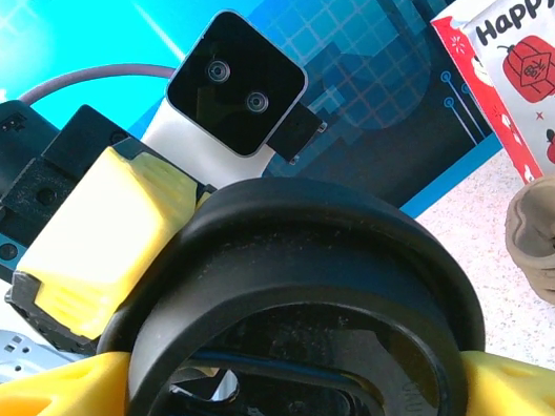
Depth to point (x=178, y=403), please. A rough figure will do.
Roughly 8 centimeters
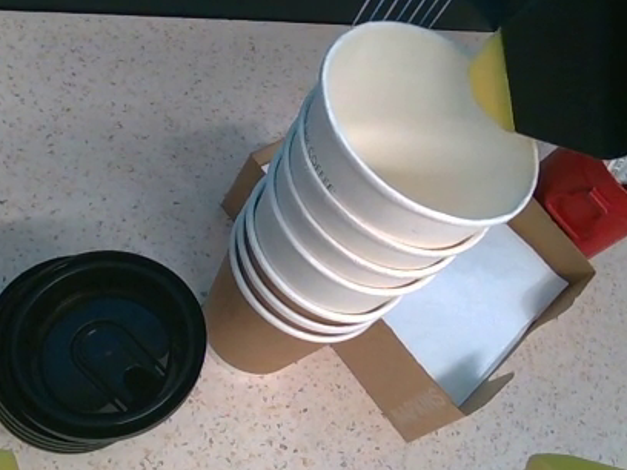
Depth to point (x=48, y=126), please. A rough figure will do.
Roughly 39 centimeters
